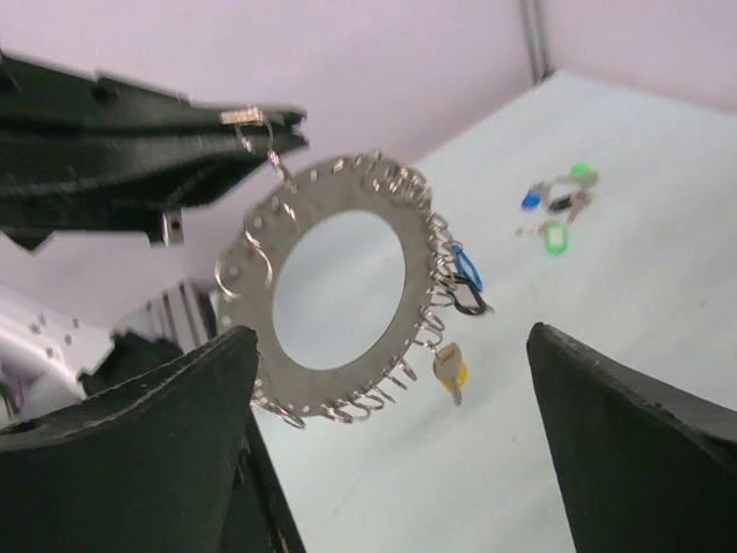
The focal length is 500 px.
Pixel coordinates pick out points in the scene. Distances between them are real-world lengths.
the spot at (320, 513) distance from the spot at (480, 114): 723mm.
nearest to cam (the spot at (654, 515)|the spot at (480, 114)): The spot at (654, 515).
the spot at (479, 47) observed depth: 832mm.
Euclidean the spot at (2, 133)–the spot at (124, 85): 62mm.
camera-to-spot at (2, 133) distance: 193mm.
camera range to the spot at (124, 85): 238mm.
